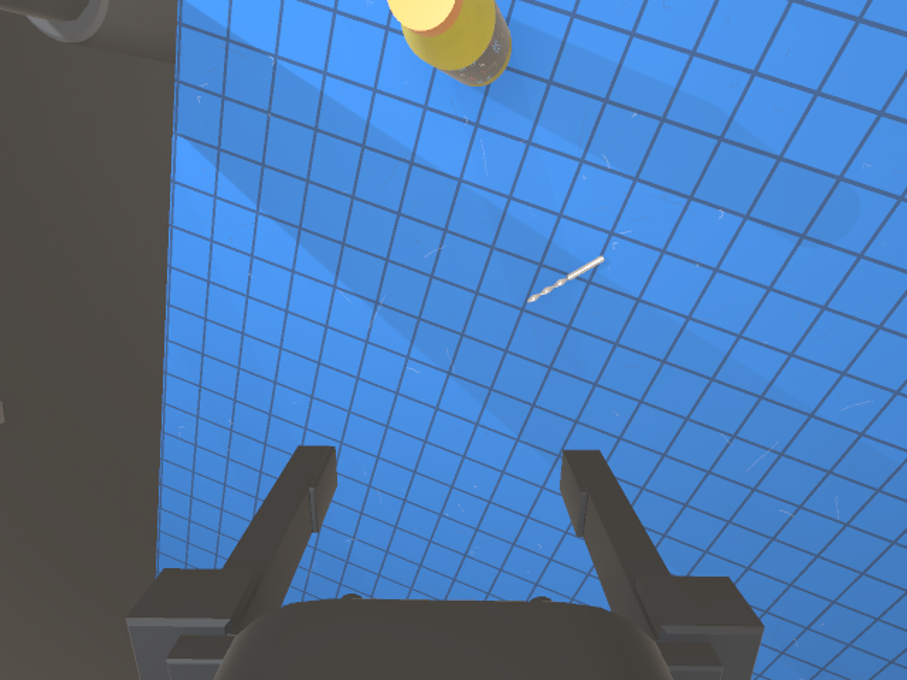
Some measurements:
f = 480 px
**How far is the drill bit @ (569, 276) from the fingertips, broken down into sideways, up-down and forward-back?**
3.5 in right, 1.3 in up and 8.3 in forward

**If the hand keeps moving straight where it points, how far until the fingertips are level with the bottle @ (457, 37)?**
roughly 4.0 in

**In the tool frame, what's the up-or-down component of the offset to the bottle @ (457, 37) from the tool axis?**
6.3 in up

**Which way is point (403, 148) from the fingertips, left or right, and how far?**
1.4 in left

